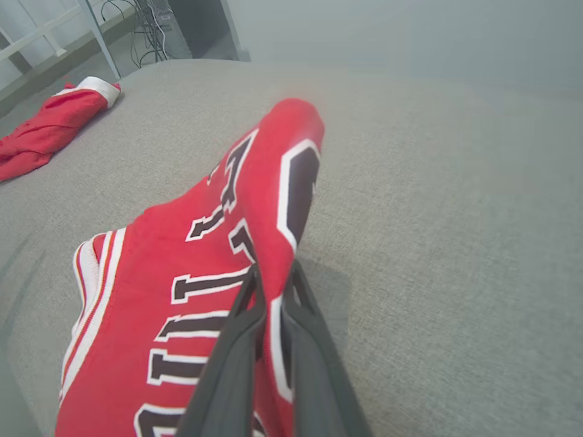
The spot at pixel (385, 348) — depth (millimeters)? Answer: around 166 mm
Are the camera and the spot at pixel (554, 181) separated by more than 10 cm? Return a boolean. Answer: true
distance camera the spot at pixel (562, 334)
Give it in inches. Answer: around 6.1 in
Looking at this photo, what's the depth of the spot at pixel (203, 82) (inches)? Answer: around 17.6 in
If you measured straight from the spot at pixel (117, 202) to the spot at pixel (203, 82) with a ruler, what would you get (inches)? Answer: around 9.4 in
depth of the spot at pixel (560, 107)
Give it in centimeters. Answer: around 27.6 cm
